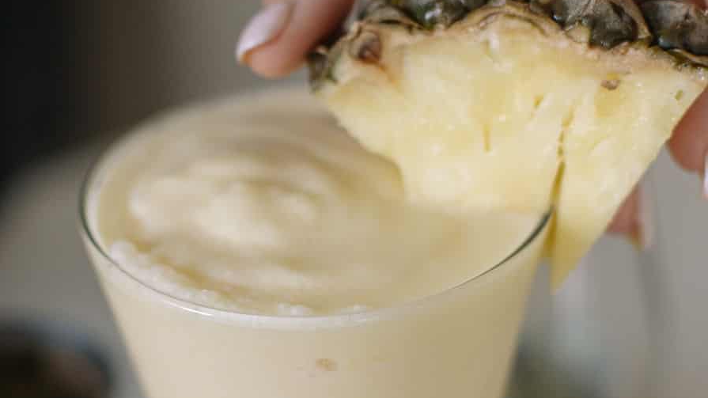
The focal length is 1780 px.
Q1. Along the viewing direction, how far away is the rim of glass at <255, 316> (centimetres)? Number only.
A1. 31.5

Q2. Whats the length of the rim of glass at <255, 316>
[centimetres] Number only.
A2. 7.7

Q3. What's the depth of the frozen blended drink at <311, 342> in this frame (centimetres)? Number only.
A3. 31.8

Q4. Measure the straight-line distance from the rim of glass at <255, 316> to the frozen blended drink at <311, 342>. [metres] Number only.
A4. 0.011

